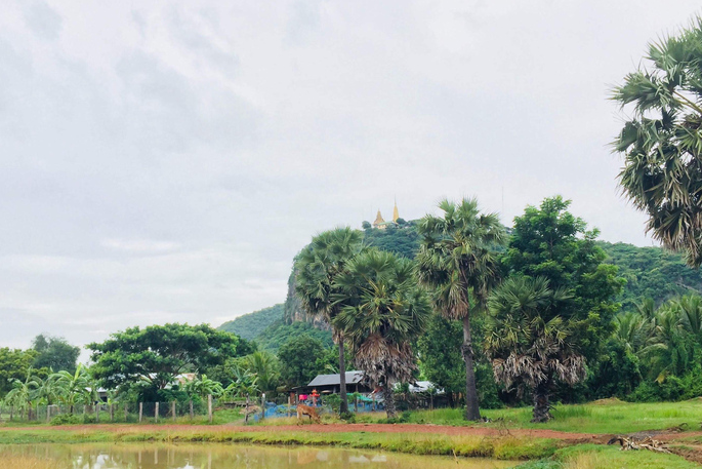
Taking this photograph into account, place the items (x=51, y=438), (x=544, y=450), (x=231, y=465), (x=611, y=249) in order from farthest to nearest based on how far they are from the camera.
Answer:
1. (x=611, y=249)
2. (x=51, y=438)
3. (x=231, y=465)
4. (x=544, y=450)

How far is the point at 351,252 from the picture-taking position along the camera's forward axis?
3128 centimetres

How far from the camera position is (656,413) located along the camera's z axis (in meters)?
22.3

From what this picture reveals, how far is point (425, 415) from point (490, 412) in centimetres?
391

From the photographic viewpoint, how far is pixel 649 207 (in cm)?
1641

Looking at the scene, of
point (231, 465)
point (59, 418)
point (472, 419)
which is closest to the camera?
point (231, 465)

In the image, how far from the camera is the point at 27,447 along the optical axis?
25710 mm

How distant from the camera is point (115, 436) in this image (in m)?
28.6

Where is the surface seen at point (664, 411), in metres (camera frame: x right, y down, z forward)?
(12.30, 6.91, 21.98)

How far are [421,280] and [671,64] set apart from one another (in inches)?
512

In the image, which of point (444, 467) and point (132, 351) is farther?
point (132, 351)

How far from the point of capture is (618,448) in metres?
13.7

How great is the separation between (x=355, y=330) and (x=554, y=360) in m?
9.76

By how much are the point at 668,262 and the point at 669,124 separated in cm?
5628

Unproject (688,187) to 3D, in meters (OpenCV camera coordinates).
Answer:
(9.24, -1.29, 15.45)

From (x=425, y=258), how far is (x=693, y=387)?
17553 millimetres

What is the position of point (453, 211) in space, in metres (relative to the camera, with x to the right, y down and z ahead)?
(4.60, -1.00, 25.52)

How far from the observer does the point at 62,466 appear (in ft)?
59.7

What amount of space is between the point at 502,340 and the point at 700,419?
7.08 m

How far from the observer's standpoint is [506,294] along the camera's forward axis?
2265 cm

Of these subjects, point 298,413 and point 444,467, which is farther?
point 298,413

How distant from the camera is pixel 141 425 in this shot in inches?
1272

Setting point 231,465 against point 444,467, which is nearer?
point 444,467
